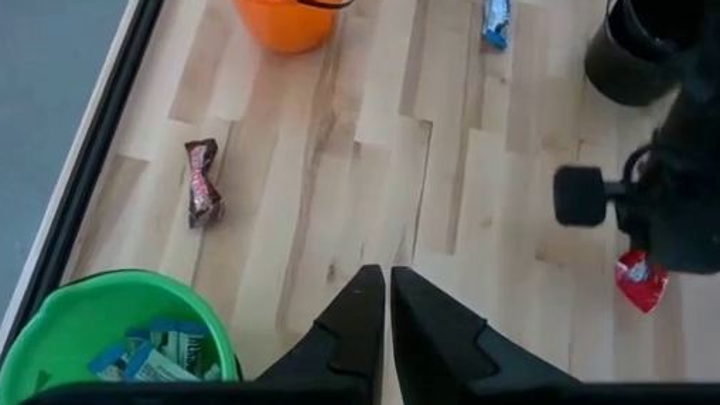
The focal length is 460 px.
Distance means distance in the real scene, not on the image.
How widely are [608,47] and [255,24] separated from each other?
0.39 metres

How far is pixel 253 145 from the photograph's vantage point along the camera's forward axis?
1.712 ft

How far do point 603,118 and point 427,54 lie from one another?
22.7 centimetres

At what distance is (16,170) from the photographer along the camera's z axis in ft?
4.35

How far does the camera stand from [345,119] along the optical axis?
53.9 cm

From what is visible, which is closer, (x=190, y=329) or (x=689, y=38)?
(x=190, y=329)

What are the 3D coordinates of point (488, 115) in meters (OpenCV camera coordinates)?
(0.154, -0.104, 0.553)

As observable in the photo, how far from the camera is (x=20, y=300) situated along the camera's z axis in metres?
0.44

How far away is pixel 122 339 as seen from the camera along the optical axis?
415 millimetres

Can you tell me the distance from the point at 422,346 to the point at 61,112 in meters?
1.64

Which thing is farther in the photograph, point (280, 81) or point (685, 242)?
point (280, 81)

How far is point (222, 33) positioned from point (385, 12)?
0.21 m

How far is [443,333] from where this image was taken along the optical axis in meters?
0.07

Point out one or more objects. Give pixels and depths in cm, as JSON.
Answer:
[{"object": "green bucket", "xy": [67, 332], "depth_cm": 35.4}, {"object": "blue-and-white bar", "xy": [497, 14], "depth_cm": 57.7}, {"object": "dark wrapped candy", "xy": [202, 181], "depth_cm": 47.6}]

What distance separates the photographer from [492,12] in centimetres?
58.0

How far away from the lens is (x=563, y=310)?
19.33 inches

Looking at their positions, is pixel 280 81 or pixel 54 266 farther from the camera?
pixel 280 81

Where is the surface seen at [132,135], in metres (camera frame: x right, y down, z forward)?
(-0.261, -0.077, 0.514)
